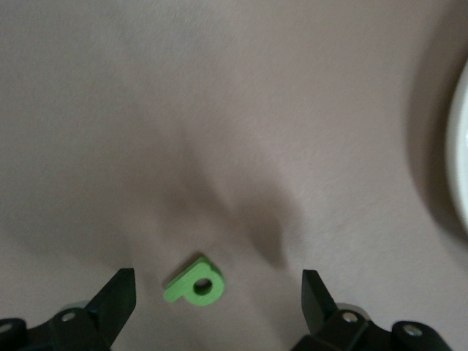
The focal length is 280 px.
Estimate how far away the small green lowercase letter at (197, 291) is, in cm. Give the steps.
Real span ≈ 2.5 cm
Edge pixels: (181, 272), (208, 304)
Apparent span = √((208 - 181)² + (304 - 272)²) = 42 px
Distance = focal length × real span / apparent span = 280 × 2.5 / 42 = 16.7 cm
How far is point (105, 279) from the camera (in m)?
0.16
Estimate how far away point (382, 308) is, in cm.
17.9
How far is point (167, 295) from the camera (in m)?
0.16
